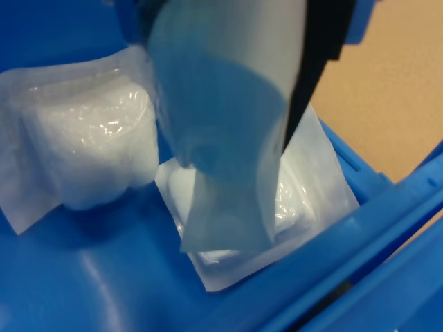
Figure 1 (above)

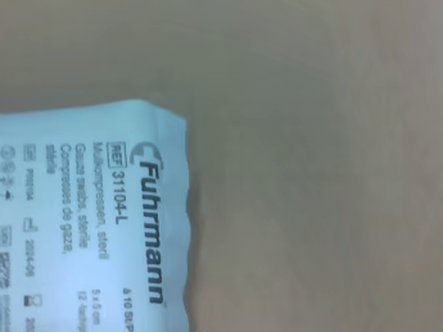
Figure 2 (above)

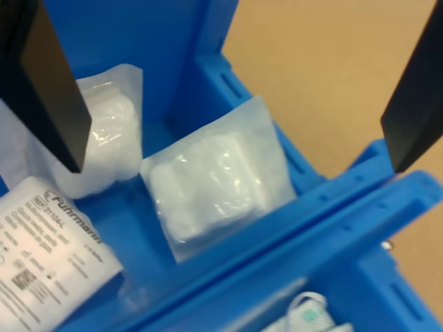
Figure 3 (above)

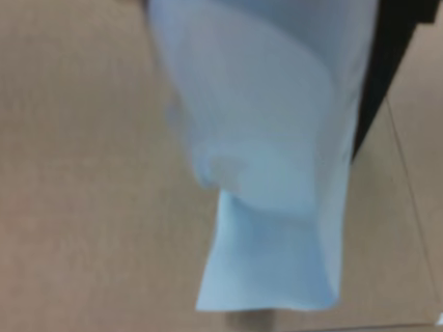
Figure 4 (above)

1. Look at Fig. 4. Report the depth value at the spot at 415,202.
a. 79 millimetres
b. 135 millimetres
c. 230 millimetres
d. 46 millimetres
b.
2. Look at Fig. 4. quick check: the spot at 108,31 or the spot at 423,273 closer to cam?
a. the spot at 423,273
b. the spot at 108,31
a.
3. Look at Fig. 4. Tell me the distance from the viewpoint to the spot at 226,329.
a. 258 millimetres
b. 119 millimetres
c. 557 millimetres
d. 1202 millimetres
b.
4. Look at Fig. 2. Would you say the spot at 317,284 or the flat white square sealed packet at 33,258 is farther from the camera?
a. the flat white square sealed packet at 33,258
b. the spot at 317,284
b.
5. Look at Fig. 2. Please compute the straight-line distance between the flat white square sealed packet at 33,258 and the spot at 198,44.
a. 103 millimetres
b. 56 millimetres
a.
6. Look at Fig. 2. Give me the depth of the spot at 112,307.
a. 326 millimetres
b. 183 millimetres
b.
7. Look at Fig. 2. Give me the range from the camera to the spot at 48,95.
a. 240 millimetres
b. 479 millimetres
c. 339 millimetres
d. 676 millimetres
a.
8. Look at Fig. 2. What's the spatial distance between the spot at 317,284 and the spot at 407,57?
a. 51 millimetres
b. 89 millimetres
b.
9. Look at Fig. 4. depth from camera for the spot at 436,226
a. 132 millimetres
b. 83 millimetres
a.
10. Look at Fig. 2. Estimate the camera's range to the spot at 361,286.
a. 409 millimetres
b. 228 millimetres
b.
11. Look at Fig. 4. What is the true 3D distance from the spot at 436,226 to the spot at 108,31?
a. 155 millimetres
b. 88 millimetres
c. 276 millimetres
b.
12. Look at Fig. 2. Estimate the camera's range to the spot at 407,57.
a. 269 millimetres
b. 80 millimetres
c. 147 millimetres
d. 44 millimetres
a.
